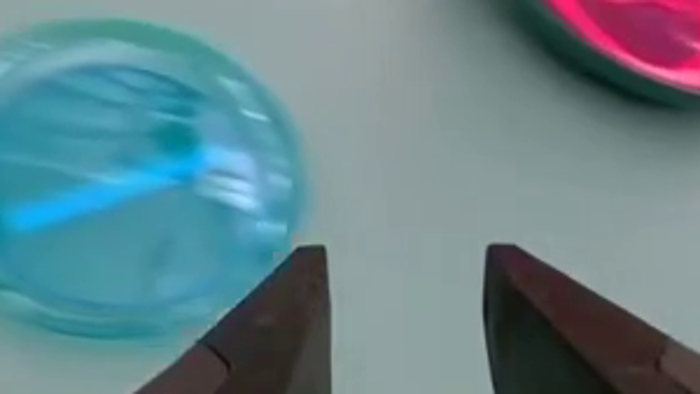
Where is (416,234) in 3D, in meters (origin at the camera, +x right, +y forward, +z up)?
(0.031, 0.360, -0.017)

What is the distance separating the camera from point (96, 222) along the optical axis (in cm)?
30.8

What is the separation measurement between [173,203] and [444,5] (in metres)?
0.217

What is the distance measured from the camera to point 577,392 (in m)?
0.074

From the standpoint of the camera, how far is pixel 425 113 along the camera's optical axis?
0.401 metres

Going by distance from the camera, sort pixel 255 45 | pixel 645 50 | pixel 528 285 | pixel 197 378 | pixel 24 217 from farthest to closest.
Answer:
pixel 645 50 → pixel 255 45 → pixel 24 217 → pixel 528 285 → pixel 197 378

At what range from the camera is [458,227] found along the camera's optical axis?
371 mm

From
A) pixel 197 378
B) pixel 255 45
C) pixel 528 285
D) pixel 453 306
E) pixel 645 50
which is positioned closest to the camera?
pixel 197 378

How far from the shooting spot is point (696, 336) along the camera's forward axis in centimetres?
38.4

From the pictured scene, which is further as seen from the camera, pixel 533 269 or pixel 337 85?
pixel 337 85

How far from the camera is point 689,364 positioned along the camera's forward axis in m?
0.071

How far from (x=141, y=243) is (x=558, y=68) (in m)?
0.273

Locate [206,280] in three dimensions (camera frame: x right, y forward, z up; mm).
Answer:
(-59, 310, -34)

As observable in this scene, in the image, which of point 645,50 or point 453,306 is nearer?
point 453,306

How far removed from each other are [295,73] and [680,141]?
0.776 feet

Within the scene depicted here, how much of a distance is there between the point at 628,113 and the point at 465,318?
188 mm

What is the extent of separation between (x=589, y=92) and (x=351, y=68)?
15.0 centimetres

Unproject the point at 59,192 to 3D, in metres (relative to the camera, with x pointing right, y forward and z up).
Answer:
(-0.120, 0.309, 0.002)

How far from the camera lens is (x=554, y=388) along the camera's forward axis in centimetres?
8.0

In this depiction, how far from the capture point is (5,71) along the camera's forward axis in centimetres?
33.0

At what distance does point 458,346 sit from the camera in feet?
1.109

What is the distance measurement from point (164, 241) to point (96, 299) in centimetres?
3.7
